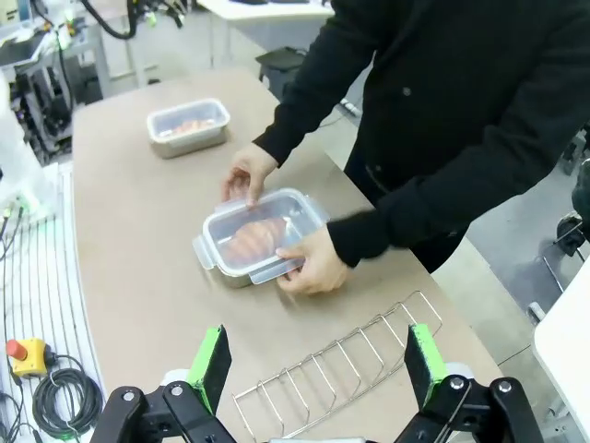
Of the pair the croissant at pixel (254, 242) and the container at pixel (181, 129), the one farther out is the container.
